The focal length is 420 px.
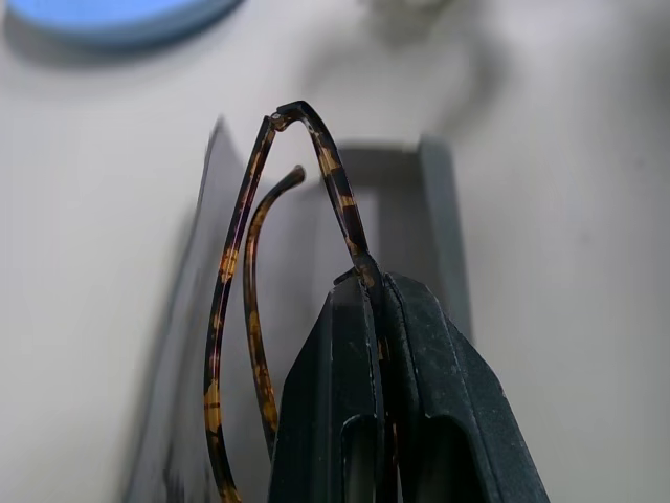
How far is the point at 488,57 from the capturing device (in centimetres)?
23.7

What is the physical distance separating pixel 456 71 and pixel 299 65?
0.309ft

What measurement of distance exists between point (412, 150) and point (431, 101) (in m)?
0.039

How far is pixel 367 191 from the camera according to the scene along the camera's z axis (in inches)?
7.67

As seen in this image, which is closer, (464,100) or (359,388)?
(359,388)

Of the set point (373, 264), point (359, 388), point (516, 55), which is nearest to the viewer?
point (359, 388)

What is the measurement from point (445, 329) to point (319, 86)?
8.13 inches

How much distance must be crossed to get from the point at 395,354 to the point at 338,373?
11 mm

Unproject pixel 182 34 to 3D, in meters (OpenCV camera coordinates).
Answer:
(-0.108, -0.152, 0.284)

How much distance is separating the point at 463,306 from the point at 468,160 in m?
0.077

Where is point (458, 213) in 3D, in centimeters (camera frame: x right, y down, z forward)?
(5.4, -1.8, 18.6)

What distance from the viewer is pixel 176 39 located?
0.284 metres

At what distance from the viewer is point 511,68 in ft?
0.756

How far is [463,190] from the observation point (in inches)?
7.56

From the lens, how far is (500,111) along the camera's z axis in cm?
21.6

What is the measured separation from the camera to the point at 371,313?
7.7 centimetres

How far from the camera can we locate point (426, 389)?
61 millimetres

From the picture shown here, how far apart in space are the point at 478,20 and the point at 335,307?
25.0cm

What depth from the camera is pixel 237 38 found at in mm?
276

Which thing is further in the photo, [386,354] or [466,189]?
[466,189]

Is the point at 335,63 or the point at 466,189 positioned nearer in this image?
the point at 466,189

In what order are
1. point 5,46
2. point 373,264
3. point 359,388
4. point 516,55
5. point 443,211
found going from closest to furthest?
point 359,388 → point 373,264 → point 443,211 → point 516,55 → point 5,46

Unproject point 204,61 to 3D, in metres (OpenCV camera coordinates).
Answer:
(-0.088, -0.125, 0.268)
